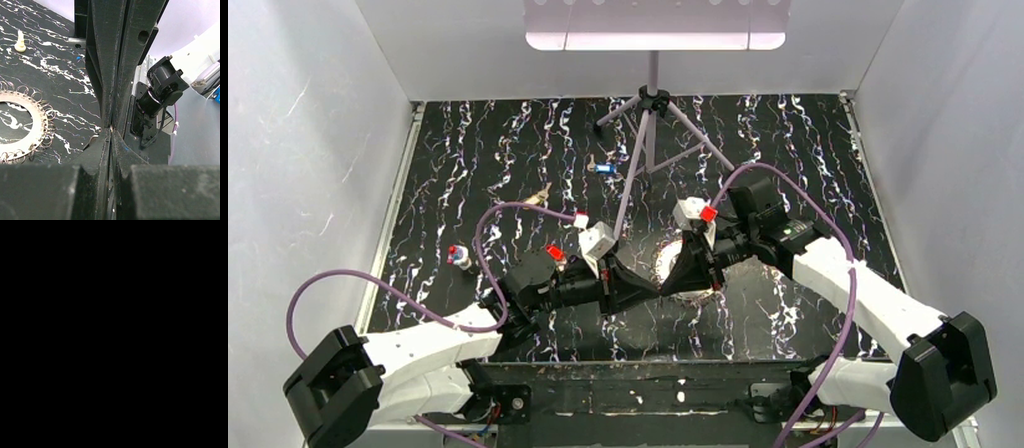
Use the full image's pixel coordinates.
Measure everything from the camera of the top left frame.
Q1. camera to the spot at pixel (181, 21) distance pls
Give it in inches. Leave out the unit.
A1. 23.0

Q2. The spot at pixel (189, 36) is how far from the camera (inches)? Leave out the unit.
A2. 24.2

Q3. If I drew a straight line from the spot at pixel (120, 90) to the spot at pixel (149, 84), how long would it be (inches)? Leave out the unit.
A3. 17.8

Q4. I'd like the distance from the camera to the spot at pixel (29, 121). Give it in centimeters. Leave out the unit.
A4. 33.3

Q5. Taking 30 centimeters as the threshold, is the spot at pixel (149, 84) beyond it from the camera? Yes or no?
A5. Yes.

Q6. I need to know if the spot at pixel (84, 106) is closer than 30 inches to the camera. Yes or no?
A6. Yes.

